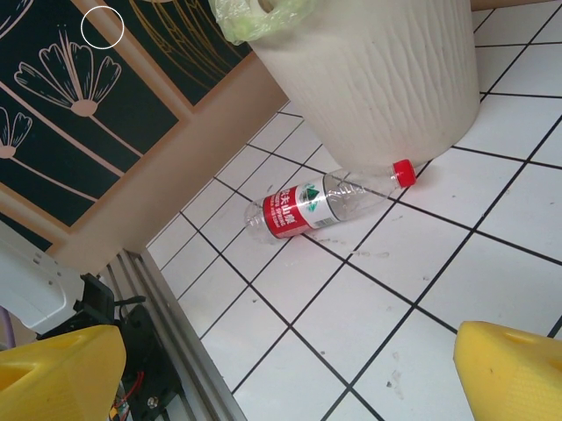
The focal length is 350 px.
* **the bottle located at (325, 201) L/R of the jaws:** Right.
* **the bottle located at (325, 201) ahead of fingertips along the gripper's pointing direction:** 0.32m.
